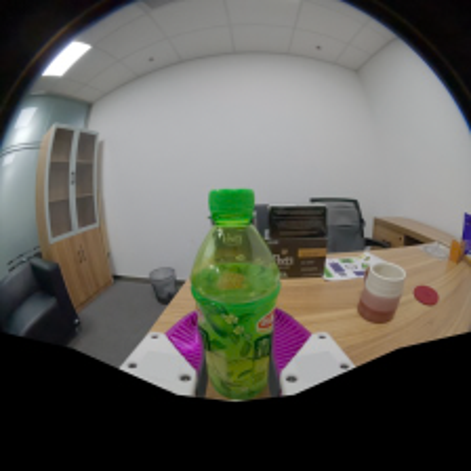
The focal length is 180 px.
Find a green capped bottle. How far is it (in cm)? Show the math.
Location: (232, 295)
Opposite edges: (194, 294), (276, 294)
Size in the image = 276 - 194 = 82 px
Physical size ≈ 4.3 cm
Distance = focal length × physical size / size in the image = 180 × 4.3 / 82 = 9.4 cm
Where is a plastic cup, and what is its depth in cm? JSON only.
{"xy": [383, 291], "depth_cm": 19.6}
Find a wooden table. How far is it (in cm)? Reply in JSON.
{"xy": [358, 337], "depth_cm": 18.9}
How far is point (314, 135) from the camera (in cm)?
140.9
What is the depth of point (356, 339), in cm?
18.7
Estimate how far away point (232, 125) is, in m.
1.46
